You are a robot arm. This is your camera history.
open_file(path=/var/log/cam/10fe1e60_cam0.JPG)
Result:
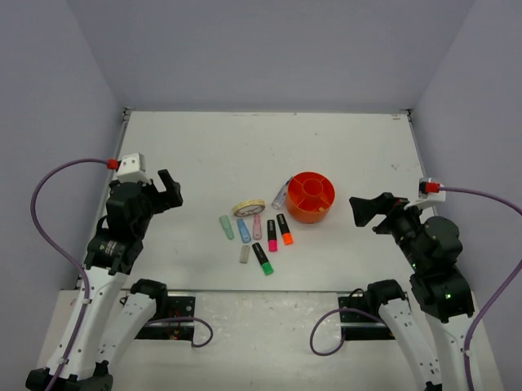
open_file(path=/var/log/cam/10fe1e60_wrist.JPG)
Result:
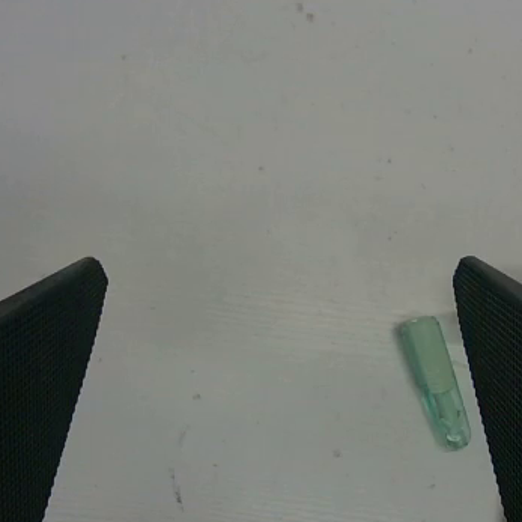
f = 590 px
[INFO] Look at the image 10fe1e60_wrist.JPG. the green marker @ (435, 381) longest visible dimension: 8.6 cm
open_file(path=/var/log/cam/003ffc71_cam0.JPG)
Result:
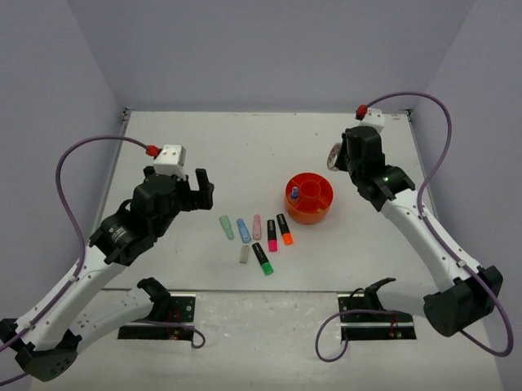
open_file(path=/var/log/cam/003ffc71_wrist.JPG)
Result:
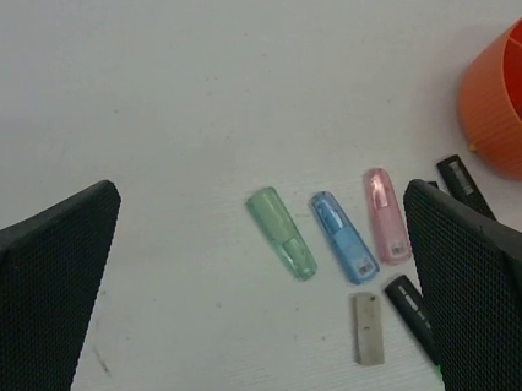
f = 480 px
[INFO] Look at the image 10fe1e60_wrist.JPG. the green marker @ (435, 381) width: 2.7 cm
